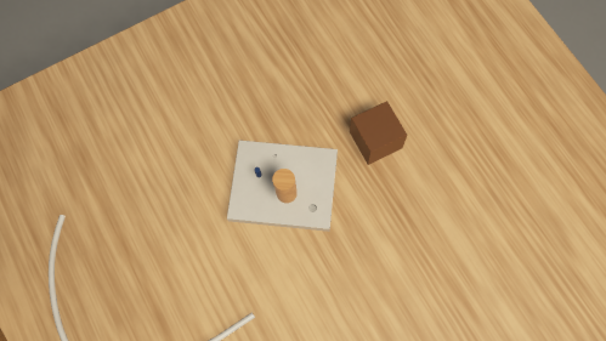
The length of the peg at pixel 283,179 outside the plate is 5.5 centimetres.
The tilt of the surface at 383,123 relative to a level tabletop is 0 deg.
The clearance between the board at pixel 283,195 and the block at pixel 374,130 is 2.5 centimetres.
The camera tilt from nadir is 18 deg.
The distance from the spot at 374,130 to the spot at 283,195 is 12.5 centimetres.
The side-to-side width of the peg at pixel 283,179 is 2.4 centimetres.
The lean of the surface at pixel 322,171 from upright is 90 deg.
